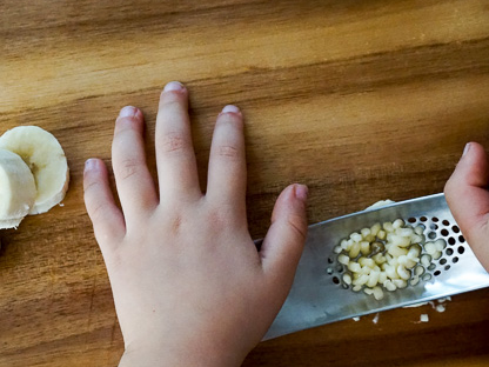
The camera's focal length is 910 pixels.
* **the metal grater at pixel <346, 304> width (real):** 4.0 cm
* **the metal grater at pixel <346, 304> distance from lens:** 36.6 cm
